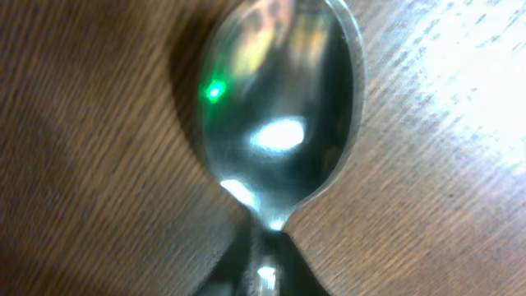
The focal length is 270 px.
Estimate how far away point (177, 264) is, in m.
0.10
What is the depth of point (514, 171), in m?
0.09
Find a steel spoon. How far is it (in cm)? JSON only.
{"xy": [282, 82], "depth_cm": 7.7}
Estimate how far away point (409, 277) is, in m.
0.10
